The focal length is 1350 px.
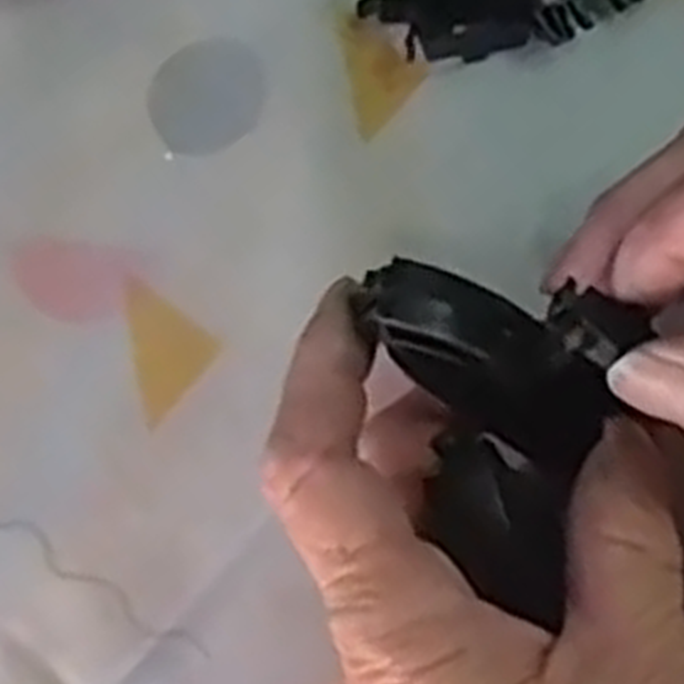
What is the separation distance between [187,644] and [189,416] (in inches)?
2.02

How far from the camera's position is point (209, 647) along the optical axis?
0.314 metres

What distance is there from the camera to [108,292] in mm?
326

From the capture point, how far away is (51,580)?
31.7 centimetres

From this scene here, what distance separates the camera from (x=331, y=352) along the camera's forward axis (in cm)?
27.2

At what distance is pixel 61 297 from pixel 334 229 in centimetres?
6.9

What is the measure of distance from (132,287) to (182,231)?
1.8 cm

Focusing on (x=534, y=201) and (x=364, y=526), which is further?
(x=534, y=201)

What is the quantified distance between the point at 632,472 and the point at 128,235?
13.3 cm

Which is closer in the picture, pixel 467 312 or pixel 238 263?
pixel 467 312

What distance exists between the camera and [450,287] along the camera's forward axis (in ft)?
0.903

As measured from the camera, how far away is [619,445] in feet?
0.908

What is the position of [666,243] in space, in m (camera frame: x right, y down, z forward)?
(0.059, -0.018, 0.250)

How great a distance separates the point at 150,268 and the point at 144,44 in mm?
59

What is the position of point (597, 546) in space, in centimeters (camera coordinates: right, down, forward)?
(4.8, 3.8, 26.2)

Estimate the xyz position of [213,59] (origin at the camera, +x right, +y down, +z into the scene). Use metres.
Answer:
(-0.033, -0.072, 0.336)

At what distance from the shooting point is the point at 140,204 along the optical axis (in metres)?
0.331

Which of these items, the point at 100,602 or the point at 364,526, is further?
the point at 100,602

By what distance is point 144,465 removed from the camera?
0.320 meters

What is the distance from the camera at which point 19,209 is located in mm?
332

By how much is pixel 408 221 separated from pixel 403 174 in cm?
1.2
